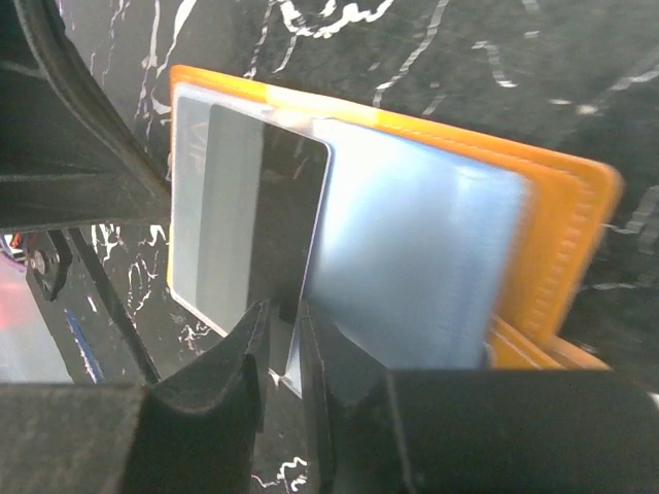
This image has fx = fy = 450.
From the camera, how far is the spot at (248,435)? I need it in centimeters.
7.8 centimeters
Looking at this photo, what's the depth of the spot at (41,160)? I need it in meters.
0.149 meters
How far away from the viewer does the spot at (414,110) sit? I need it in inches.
4.7 inches
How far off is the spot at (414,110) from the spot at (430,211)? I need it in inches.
1.2 inches
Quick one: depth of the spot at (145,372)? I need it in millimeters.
274 millimeters
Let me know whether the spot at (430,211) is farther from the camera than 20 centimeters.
no
